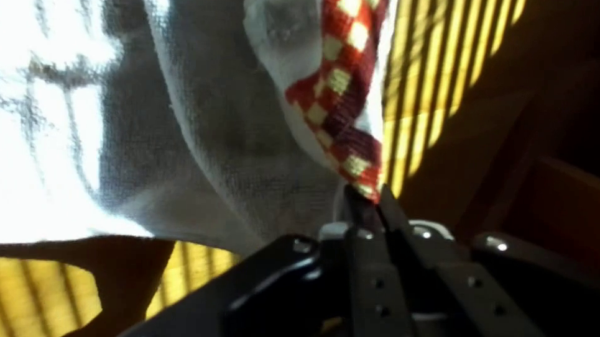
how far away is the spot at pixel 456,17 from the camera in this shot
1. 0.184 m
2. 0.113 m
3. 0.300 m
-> 3. 0.300 m
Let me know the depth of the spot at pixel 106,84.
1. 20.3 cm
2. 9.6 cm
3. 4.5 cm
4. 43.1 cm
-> 1. 20.3 cm
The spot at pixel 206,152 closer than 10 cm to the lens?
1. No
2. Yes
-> 1. No
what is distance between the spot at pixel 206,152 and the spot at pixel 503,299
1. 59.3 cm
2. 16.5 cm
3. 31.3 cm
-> 2. 16.5 cm
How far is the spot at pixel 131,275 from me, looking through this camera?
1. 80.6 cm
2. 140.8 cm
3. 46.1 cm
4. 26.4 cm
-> 4. 26.4 cm
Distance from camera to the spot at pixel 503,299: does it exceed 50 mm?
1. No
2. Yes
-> 2. Yes
